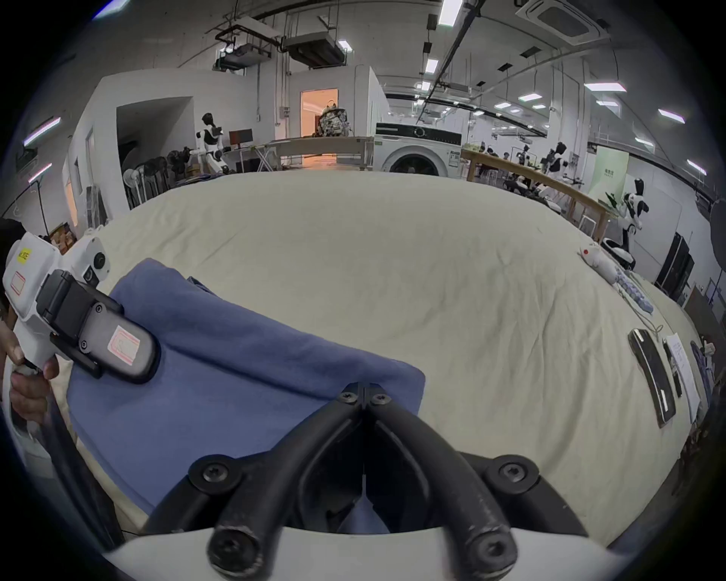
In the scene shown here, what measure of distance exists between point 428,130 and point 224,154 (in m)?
5.380

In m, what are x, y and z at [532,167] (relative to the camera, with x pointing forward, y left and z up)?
(4.226, -4.863, 3.525)

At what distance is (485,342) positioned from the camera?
163mm

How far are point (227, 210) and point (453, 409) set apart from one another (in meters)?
0.549

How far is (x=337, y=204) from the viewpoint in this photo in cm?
41.9

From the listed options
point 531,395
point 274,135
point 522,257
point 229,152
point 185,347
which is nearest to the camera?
point 531,395

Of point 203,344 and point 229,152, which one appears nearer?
point 203,344

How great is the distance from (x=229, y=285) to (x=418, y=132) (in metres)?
1.460

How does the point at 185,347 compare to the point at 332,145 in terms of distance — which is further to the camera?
the point at 332,145

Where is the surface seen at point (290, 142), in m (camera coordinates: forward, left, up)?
(1.323, 0.544, 1.118)

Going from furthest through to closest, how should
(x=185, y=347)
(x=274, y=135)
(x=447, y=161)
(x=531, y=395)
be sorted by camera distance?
(x=274, y=135) → (x=447, y=161) → (x=185, y=347) → (x=531, y=395)

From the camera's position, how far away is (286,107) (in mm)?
4471

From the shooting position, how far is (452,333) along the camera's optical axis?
173 millimetres

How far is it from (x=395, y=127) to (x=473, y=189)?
82.3 cm

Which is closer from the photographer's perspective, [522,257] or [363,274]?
[363,274]

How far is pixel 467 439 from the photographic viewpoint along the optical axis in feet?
0.343

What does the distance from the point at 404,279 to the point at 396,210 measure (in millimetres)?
227

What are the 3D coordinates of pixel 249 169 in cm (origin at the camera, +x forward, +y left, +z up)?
(441.0, 288.0, 307.7)

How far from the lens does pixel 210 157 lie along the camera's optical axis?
8.601ft

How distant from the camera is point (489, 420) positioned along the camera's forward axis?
11.1 centimetres

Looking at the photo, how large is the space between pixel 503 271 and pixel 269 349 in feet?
0.958

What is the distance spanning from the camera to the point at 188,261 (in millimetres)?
249

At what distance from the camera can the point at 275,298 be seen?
0.201 metres
